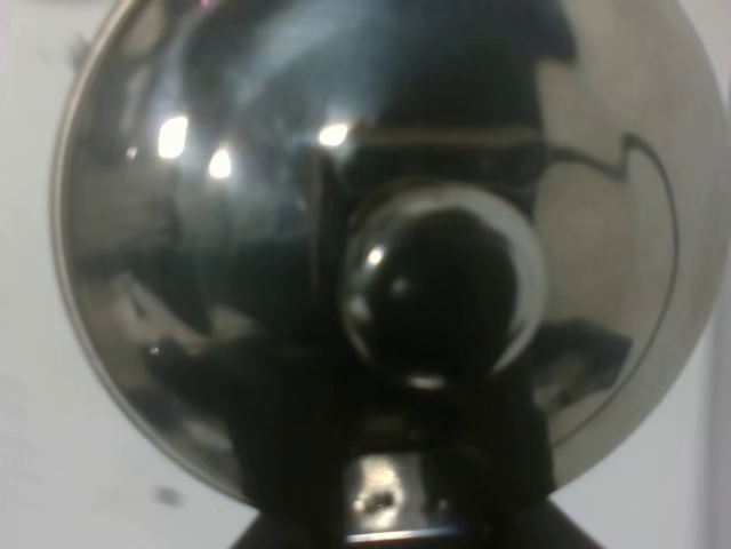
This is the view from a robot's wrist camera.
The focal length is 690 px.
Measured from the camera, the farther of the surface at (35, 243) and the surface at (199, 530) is the surface at (199, 530).
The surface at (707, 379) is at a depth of 0.43 meters.
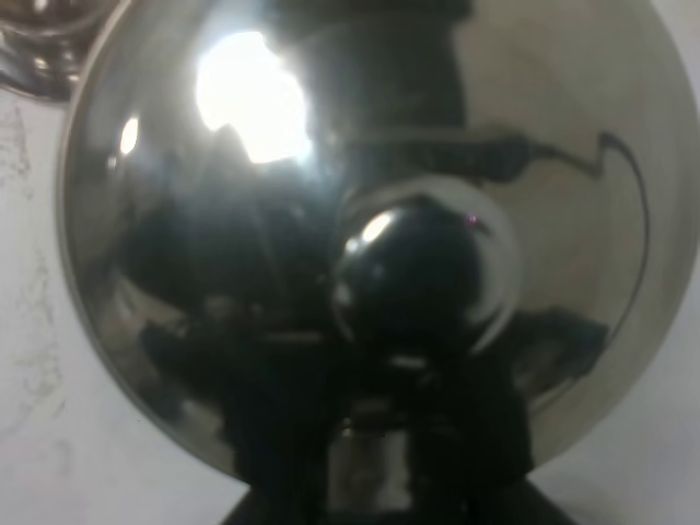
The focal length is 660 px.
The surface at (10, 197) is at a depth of 0.26 meters.
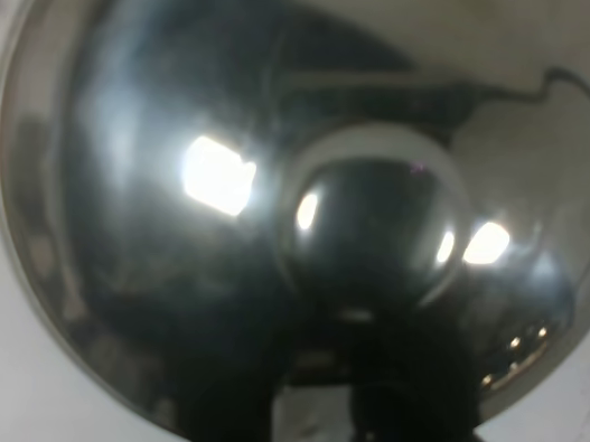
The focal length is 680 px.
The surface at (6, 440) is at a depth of 0.25 meters.
